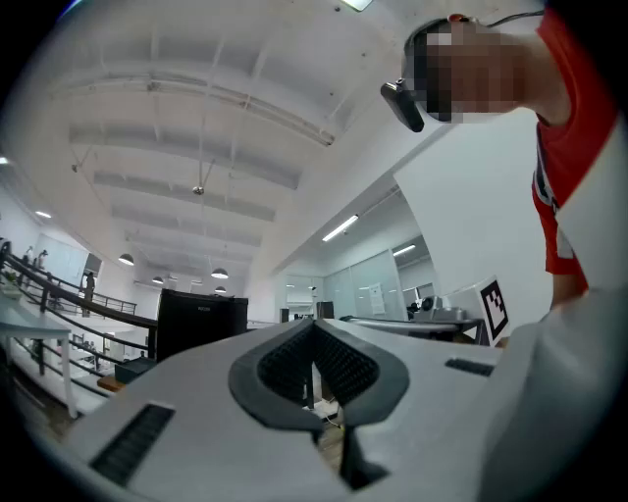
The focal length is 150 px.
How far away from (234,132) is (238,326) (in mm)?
2611

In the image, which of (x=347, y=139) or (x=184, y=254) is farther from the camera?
(x=184, y=254)

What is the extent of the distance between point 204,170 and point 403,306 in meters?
4.666

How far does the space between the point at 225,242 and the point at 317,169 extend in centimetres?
386.1

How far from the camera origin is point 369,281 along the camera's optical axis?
3394 mm

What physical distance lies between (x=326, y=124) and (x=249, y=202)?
8.139 ft

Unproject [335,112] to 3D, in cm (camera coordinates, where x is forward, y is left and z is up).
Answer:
(143.3, -25.4, 168.9)

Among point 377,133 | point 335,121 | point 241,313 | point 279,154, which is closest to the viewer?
point 241,313

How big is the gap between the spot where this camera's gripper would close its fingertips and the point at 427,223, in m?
1.095

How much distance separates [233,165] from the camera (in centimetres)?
224.4

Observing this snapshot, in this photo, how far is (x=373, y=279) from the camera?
331.1 cm

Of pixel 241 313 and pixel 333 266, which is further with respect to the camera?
pixel 333 266

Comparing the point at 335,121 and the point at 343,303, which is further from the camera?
the point at 343,303

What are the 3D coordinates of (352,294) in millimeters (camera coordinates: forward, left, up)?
(3745, -1008, -1204)

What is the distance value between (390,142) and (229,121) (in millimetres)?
2235

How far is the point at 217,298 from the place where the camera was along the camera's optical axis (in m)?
0.602

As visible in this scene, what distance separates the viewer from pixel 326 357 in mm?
89

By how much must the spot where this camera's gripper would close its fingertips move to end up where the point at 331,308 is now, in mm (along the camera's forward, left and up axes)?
(1582, -191, -656)

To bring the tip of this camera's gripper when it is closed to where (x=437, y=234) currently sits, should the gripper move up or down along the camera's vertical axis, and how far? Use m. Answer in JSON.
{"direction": "up", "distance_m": 0.146}

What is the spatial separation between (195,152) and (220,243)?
3173mm

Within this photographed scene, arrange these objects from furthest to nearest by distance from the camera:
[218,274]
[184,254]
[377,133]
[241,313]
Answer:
1. [184,254]
2. [218,274]
3. [377,133]
4. [241,313]

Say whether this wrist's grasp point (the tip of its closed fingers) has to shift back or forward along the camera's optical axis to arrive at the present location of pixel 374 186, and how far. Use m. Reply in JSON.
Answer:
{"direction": "forward", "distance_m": 1.192}

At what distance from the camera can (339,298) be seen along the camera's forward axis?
162.51 inches

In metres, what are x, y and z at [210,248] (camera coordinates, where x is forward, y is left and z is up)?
(4.650, 3.695, 0.019)

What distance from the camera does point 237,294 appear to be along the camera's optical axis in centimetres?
559.3

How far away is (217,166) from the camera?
2.299 m

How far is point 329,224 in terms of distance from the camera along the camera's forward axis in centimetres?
185.3
